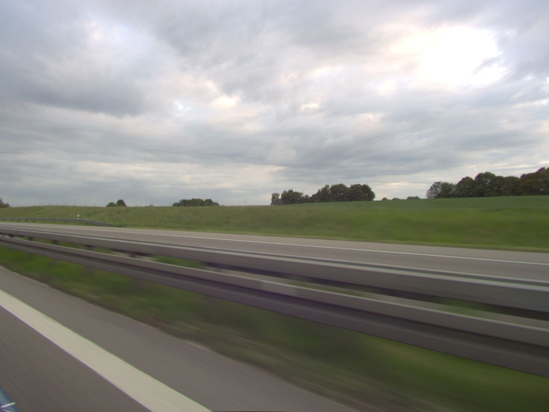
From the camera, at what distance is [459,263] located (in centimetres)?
1172

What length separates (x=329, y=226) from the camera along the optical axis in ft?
84.1

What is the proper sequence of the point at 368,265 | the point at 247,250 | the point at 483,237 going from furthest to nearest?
the point at 483,237, the point at 247,250, the point at 368,265

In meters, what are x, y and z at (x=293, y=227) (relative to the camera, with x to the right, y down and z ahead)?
(1.45, 1.58, 26.12)

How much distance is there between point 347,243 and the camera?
1864cm

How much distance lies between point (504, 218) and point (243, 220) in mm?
19720

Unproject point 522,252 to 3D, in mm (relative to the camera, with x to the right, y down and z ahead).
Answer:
(9977, 1812, 14574)

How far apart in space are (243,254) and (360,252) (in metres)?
5.01

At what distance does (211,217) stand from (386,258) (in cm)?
2597

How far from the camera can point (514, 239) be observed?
17780 mm

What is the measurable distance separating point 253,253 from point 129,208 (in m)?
47.2

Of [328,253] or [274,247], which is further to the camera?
[274,247]

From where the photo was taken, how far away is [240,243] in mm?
19038

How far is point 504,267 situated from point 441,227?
10.9m

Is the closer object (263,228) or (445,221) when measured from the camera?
(445,221)

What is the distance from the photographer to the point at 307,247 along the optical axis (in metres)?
16.8

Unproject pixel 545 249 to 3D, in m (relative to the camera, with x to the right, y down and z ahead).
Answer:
(10.99, 1.73, 14.73)

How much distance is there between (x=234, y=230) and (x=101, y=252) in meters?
18.4

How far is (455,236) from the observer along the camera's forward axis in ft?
63.9

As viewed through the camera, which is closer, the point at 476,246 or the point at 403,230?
the point at 476,246

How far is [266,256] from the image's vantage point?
44.4 feet

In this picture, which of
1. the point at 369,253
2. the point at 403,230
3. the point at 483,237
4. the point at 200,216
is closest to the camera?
the point at 369,253

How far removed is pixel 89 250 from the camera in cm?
1125
